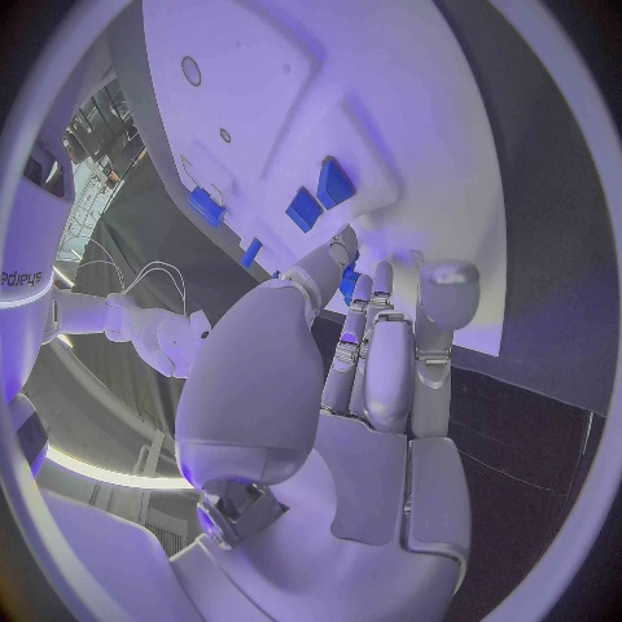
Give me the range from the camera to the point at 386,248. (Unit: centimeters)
~12.7 centimeters
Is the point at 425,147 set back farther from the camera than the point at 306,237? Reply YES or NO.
NO
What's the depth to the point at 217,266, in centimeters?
~100.1 centimeters
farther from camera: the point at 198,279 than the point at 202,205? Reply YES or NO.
YES
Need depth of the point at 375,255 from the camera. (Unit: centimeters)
~14.3 centimeters
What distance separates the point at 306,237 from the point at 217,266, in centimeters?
~103.5 centimeters
